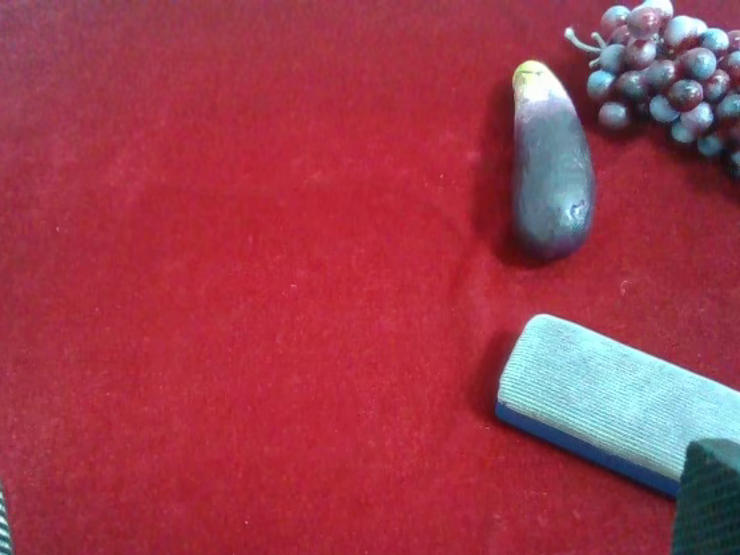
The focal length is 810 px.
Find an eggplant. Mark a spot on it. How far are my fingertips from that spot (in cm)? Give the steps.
Where the fingertips would meet: pixel (343, 510), depth ≈ 12.0 cm
Eggplant: pixel (555, 179), depth ≈ 43.4 cm
Ahead = object depth - fingertip depth = 43.4 - 12.0 = 31.4 cm
Right of the fingertips ≈ 12.2 cm
Down from the fingertips ≈ -10.4 cm
Distance = sqrt(ahead^2 + right^2 + down^2) = sqrt(31.4^2 + 12.2^2 + (-10.4)^2) = 35.3 cm
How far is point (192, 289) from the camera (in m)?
0.45
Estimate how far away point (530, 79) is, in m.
0.49
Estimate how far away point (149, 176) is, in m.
0.49
